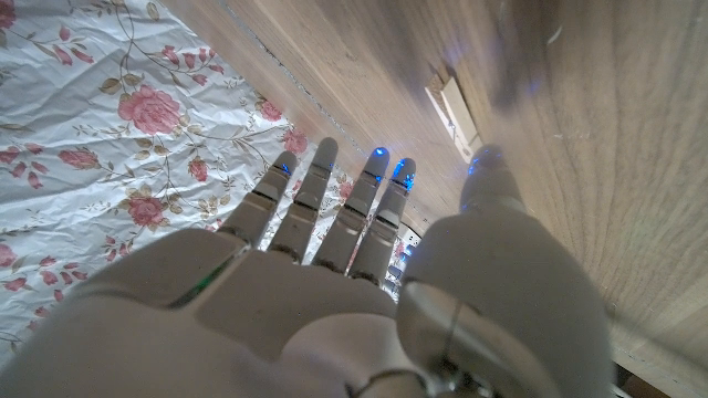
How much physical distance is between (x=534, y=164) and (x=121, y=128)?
1.957ft

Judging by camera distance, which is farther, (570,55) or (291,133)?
(291,133)

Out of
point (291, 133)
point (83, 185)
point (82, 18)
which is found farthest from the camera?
point (291, 133)

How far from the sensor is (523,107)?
124mm

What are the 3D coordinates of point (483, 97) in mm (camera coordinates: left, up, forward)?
(-68, 55, 135)

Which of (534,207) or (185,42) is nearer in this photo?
(534,207)

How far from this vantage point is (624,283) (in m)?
0.212

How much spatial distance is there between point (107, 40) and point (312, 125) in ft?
1.099

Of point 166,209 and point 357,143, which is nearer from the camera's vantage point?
point 357,143

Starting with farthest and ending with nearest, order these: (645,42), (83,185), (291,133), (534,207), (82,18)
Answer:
(291,133) → (83,185) → (82,18) → (534,207) → (645,42)

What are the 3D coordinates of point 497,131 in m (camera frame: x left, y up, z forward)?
(-0.085, 0.043, 0.151)

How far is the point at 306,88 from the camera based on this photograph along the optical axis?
0.306 meters

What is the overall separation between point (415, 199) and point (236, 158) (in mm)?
391

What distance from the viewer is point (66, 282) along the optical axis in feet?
1.477

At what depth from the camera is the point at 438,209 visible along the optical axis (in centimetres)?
39.6

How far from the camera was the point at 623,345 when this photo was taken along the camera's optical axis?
37.9cm

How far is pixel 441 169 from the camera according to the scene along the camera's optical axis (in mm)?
253

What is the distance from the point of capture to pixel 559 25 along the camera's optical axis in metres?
0.085

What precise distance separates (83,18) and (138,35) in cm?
6.1

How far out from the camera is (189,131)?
19.16 inches

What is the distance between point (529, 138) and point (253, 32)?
27.8cm

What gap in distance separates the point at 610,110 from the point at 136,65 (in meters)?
0.600

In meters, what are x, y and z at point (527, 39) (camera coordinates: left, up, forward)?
(-0.065, 0.060, 0.095)
